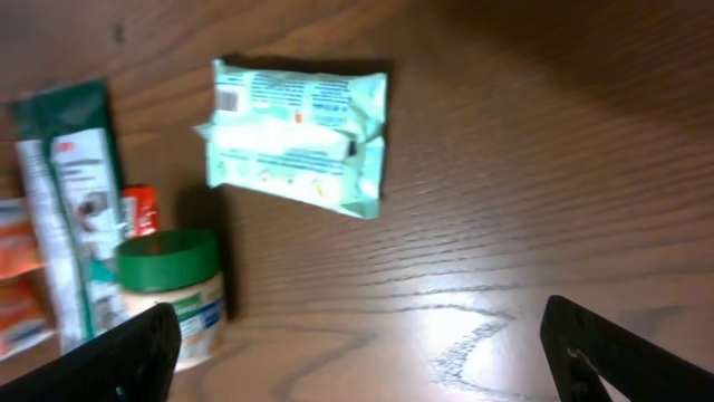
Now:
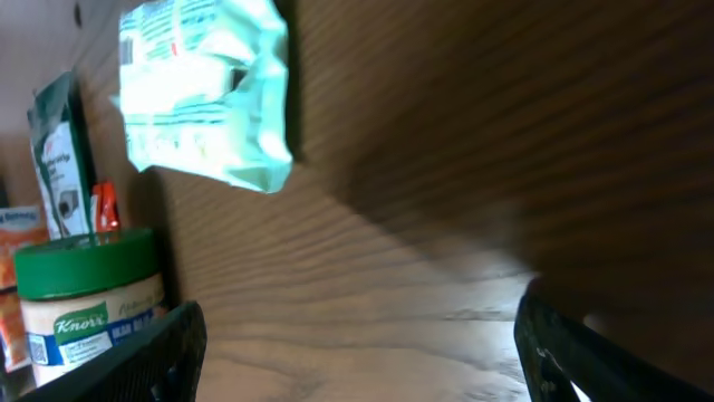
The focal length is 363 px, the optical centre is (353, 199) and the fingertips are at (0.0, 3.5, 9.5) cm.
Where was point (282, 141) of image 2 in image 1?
[377, 187]
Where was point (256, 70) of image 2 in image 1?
[366, 143]
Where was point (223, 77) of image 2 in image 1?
[344, 146]
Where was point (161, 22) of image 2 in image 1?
[286, 97]
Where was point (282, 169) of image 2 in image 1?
[372, 203]
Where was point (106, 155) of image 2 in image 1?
[147, 164]
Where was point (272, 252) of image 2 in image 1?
[345, 253]
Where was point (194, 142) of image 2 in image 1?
[312, 183]
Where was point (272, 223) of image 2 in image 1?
[349, 234]
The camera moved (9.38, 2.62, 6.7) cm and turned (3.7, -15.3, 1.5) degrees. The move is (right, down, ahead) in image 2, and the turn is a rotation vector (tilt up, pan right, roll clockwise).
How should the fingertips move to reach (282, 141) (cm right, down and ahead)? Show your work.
In image 1: (377, 187)
Lens distortion: small
Corrected for the turn = (377, 187) rotated by (-3.7, 15.3, -1.5) degrees = (479, 209)
Disparity in x = 479 − 282 = 197 px
Pixels from centre = 479 − 353 = 126 px
Depth = (focal length × move right − pixels from centre × move ahead) / disparity = (363 × 9.38 − 126 × 6.7) / 197 = (3404.94 − 844.2) / 197 = 2560.74 / 197 = 13.0 cm
Right of the camera = (x − centre x) × depth / focal length = (282 − 353) × 13.0 / 363 = -2.5 cm
Down from the camera = (y − centre y) × depth / focal length = (141 − 199) × 13.0 / 363 = -2.1 cm
From the fingertips = (right, down, depth) − fingertips = (-2.5, -2.1, 13.0) − (0.0, 3.5, 9.5) = (-2.5, -5.6, 3.5) cm
Between the fingers? no
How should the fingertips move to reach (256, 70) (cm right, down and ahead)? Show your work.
In image 1: (366, 143)
Lens distortion: small
Corrected for the turn = (366, 143) rotated by (-3.7, 15.3, -1.5) degrees = (465, 163)
Disparity in x = 465 − 256 = 209 px
Pixels from centre = 465 − 353 = 112 px
Depth = (focal length × move right − pixels from centre × move ahead) / disparity = (363 × 9.38 − 112 × 6.7) / 209 = (3404.94 − 750.4) / 209 = 2654.54 / 209 = 12.7 cm
Right of the camera = (x − centre x) × depth / focal length = (256 − 353) × 12.7 / 363 = -3.4 cm
Down from the camera = (y − centre y) × depth / focal length = (70 − 199) × 12.7 / 363 = -4.5 cm
From the fingertips = (right, down, depth) − fingertips = (-3.4, -4.5, 12.7) − (0.0, 3.5, 9.5) = (-3.4, -8.0, 3.2) cm
Between the fingers? no
